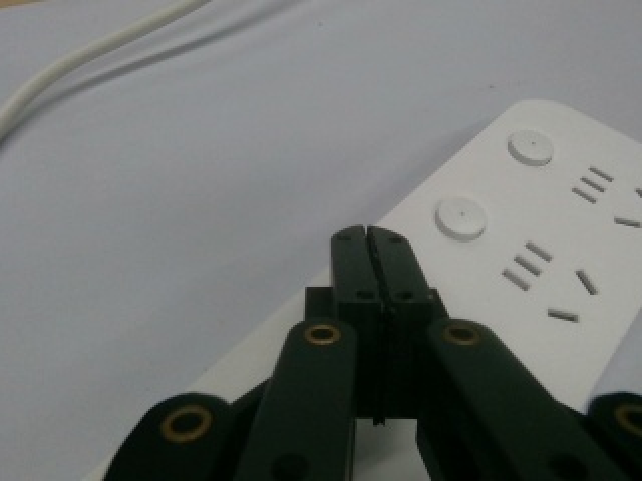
| pixel (466, 351) depth (inches) | 2.6 |
| the power strip seen at (546, 227) camera depth (inches) | 5.0 |
| depth reading for pixel (33, 333) (inches) | 5.4 |
| viewer distance to the round button seen at (460, 217) (inches) | 4.9 |
